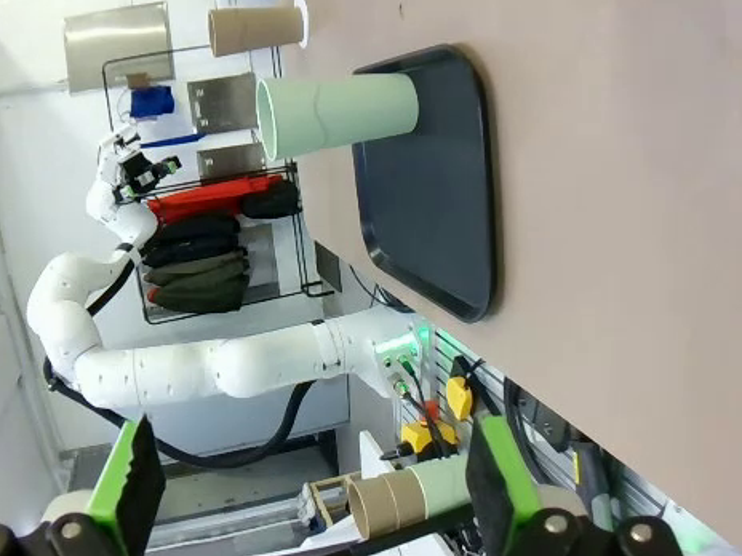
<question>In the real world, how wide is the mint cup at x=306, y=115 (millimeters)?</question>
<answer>65 mm.</answer>
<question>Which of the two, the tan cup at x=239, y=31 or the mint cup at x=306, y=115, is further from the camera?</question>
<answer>The tan cup.</answer>
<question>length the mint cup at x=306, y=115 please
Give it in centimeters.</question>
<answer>17.2 cm.</answer>
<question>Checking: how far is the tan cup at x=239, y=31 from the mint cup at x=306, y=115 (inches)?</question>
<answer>17.7 in.</answer>
